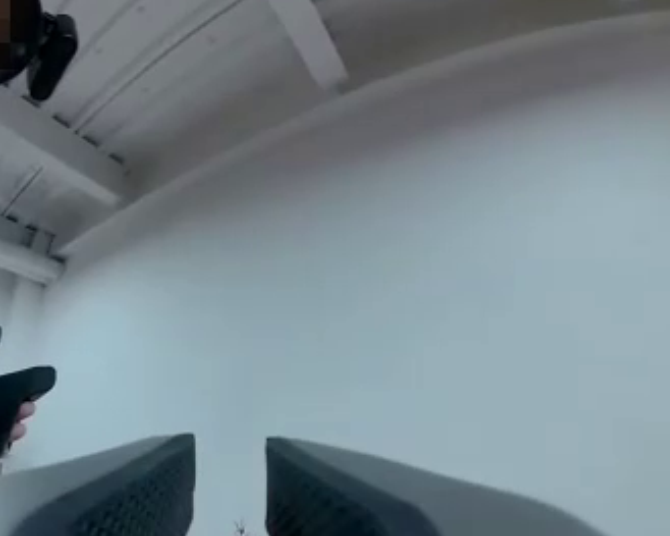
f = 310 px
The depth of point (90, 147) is 1.63 meters.
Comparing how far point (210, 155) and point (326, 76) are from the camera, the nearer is point (326, 76).
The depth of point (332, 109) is 1.46 meters.
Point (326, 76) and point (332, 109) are 0.16 meters apart.
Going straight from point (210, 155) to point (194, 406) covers 1.38 meters.
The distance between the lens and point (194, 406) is 1.23 meters.
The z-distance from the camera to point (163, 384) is 1.34 meters.
